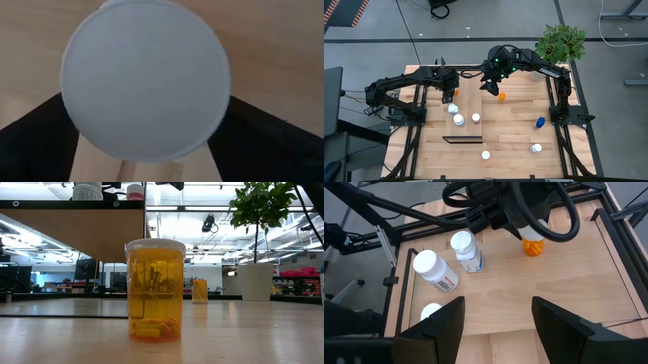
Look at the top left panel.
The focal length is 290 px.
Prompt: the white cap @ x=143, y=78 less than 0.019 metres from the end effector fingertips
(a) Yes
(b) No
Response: b

